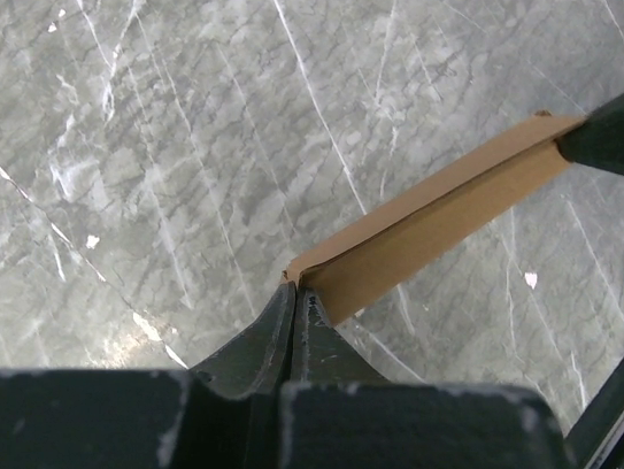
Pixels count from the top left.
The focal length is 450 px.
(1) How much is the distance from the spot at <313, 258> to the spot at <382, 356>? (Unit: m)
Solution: 0.106 m
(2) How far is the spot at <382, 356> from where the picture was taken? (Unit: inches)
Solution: 9.4 in
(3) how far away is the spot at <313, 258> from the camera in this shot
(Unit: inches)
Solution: 6.2 in
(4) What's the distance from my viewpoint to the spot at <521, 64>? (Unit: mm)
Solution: 292 mm
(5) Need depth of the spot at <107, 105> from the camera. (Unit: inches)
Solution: 9.6 in
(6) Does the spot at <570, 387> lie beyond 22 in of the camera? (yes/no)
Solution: No
